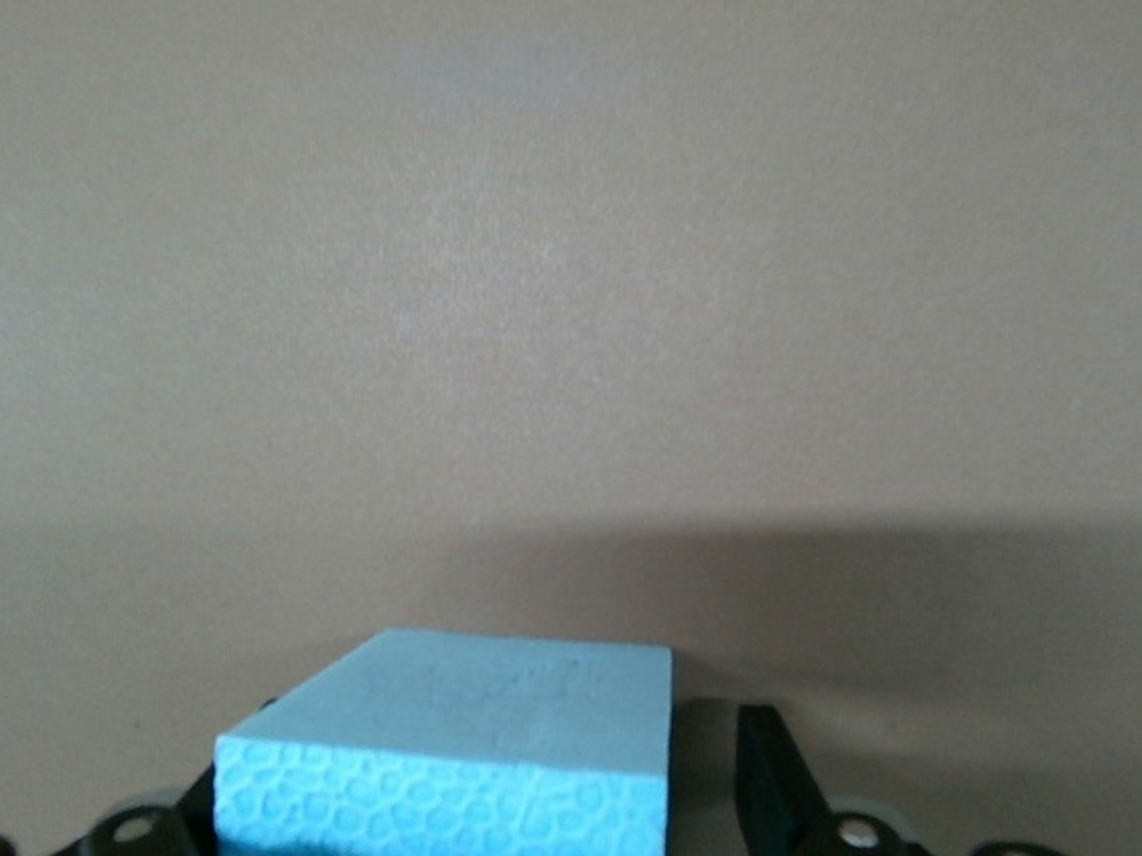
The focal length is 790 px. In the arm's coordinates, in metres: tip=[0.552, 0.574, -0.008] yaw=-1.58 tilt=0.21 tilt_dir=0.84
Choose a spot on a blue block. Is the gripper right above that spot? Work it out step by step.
Blue block: pixel (465, 771)
Where the gripper would land: (529, 724)
Gap right in the picture ≈ 0.006 m, after correcting for the viewing angle (in raw pixels, the point is left of the landing spot)
Gap up in the picture ≈ 0.016 m, after correcting for the viewing angle (in raw pixels, the point is below the landing spot)
Picture right, in the arm's axes = (cos(yaw), sin(yaw)) = (cos(-1.58), sin(-1.58)) = (-0.009, -1.000)
Picture up, in the arm's axes = (-sin(yaw), cos(yaw)) = (1.000, -0.009)
Move = gap right × picture right + gap up × picture up = 0.006 × (-0.009, -1.000) + 0.016 × (1.000, -0.009) = (0.016, -0.006) m
Target = tip + move = (0.552, 0.574) + (0.016, -0.006) = (0.568, 0.568) m
Length of the move = √(0.016² + (-0.006)²) = 0.017 m
Lined up (within 0.02 m)? 0.017 < 0.02, so yes
